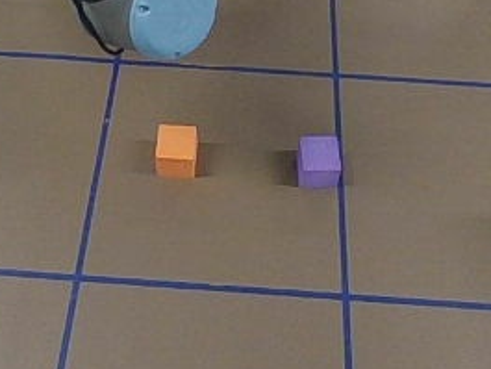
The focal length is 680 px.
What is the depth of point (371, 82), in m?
1.225
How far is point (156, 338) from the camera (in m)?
0.969
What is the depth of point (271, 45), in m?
1.272
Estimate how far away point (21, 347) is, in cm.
95.9
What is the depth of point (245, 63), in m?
1.248
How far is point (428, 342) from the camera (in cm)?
96.4
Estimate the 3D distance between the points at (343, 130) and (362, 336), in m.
0.343
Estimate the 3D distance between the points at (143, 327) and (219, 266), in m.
0.142
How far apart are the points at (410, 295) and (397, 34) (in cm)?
49.8
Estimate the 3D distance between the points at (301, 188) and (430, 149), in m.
0.236
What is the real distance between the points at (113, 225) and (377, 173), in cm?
43.2
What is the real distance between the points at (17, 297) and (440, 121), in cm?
74.2
